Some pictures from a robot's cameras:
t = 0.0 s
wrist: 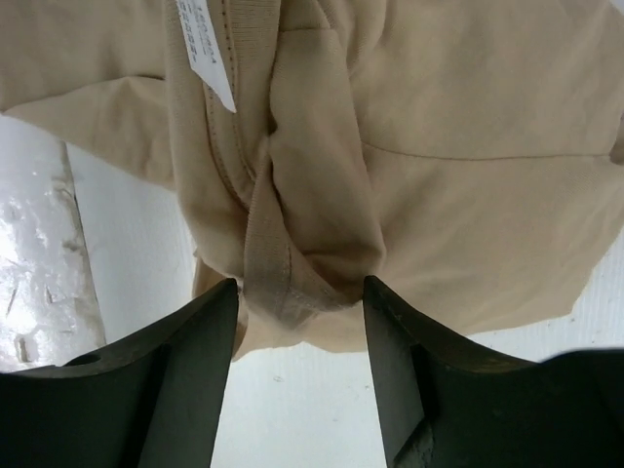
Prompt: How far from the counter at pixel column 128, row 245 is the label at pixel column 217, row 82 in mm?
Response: roughly 163 mm

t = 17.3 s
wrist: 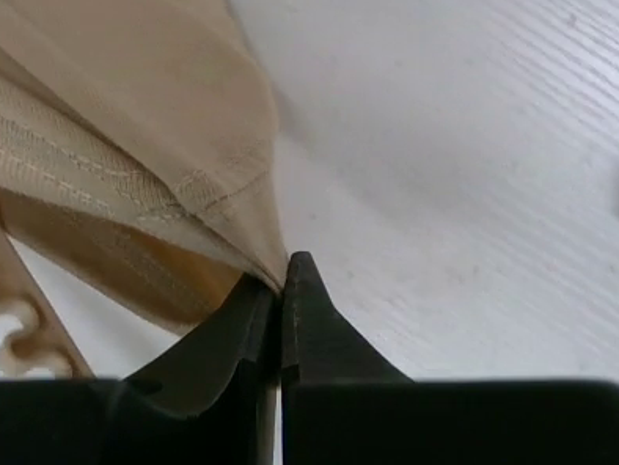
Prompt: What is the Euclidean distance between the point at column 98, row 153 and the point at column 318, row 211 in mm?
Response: Around 111 mm, point to point.

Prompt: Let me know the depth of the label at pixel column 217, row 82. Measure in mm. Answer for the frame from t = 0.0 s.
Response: 116 mm or so.

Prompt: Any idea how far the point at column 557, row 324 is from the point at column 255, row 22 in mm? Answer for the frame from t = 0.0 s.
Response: Just about 245 mm.

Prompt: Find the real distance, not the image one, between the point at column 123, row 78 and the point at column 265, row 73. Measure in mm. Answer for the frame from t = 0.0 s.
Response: The distance is about 121 mm.

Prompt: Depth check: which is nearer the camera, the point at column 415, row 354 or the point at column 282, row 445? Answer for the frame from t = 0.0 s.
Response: The point at column 415, row 354 sits closer.

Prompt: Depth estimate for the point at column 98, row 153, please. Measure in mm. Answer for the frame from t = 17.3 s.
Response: Maybe 149 mm.

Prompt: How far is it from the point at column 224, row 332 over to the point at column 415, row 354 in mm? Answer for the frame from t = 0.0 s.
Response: I get 72 mm.

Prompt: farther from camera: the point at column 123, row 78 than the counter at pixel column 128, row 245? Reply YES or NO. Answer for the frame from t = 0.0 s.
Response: NO.

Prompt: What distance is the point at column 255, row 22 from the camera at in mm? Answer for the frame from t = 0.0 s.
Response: Estimated at 116 mm.

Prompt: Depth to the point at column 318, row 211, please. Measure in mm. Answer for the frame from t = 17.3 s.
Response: Looks like 245 mm.

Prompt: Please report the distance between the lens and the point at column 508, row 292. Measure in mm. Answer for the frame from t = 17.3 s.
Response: Estimated at 230 mm.

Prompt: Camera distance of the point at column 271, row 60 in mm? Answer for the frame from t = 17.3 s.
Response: 239 mm from the camera.

